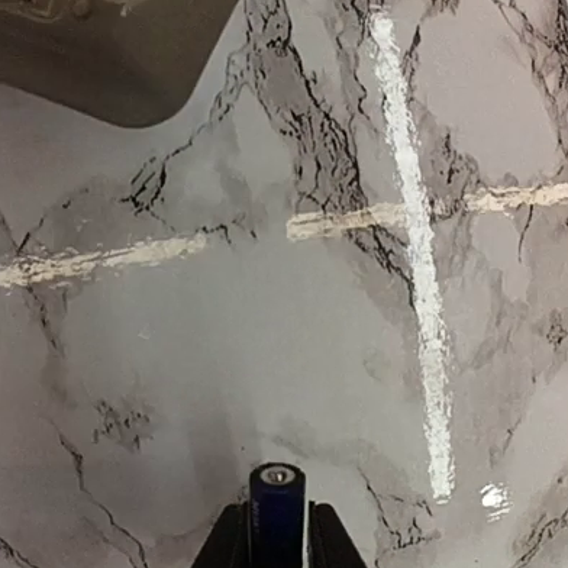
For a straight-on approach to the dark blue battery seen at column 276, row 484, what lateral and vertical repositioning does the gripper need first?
Jog 0.001 m left and 0.017 m up.

